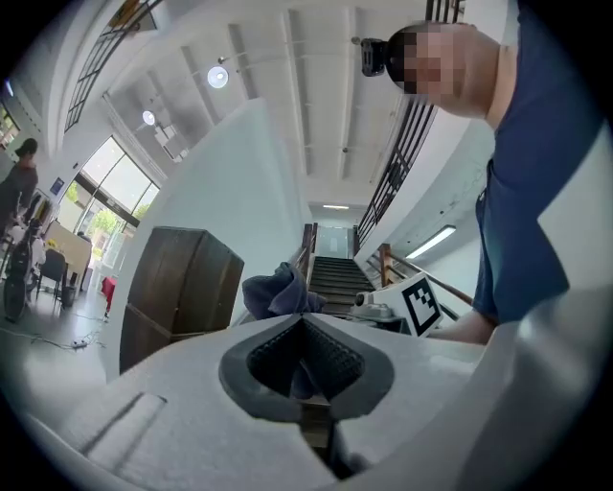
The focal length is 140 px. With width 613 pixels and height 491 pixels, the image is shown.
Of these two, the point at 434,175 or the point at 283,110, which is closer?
the point at 434,175

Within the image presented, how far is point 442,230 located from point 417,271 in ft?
2.961

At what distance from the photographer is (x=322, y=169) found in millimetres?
5687

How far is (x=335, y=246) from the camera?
6853mm

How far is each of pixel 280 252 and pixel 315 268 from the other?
235.5cm

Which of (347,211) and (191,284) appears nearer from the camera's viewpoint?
(191,284)

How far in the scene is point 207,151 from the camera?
31.4cm

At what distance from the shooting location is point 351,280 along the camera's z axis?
113.46 inches

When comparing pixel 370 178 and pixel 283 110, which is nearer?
pixel 283 110

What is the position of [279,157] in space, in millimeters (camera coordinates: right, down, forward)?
(-189, -583, 880)

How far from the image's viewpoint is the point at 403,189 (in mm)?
1689

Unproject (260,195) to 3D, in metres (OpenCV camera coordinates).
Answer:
(-0.239, -0.248, 0.690)

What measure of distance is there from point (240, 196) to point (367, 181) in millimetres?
6546

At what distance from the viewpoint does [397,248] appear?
2.984 metres

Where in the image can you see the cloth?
[279, 292]

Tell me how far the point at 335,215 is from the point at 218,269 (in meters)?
7.212

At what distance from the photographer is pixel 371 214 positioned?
3539 mm

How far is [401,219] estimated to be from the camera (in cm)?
177.1
